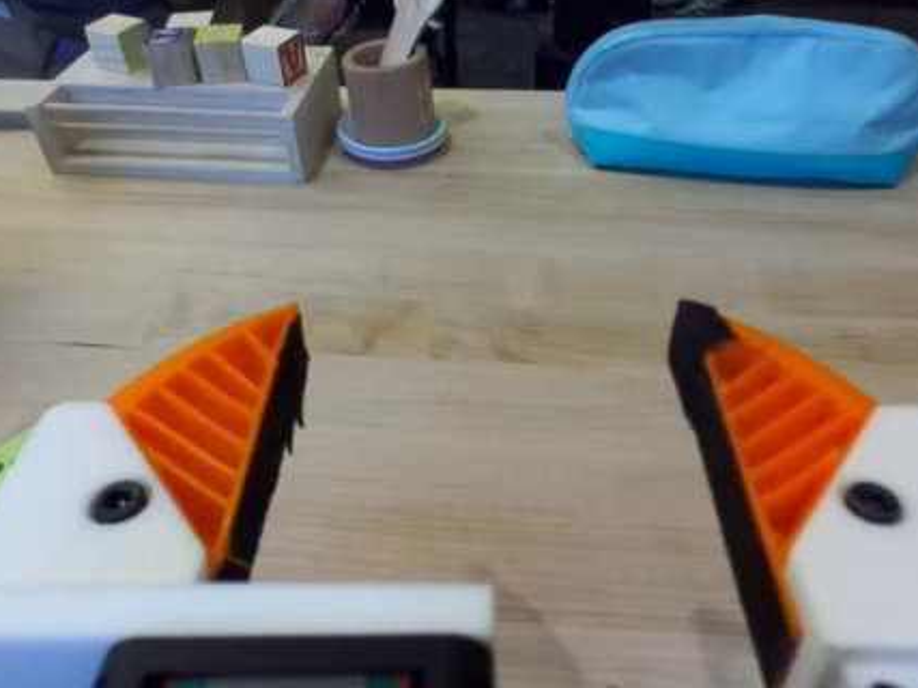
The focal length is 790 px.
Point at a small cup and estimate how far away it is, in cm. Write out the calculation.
Location: (390, 89)
Opposite edges: (349, 99), (430, 87)
Apparent span = √((430 − 349)² + (99 − 87)²) = 82 px
Physical span ≈ 5.5 cm
Depth = focal length × physical span ÷ apparent span = 790 × 5.5 ÷ 82 = 53.0 cm
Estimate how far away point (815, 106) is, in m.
0.50
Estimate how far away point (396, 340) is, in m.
0.41
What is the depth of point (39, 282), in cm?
45.6
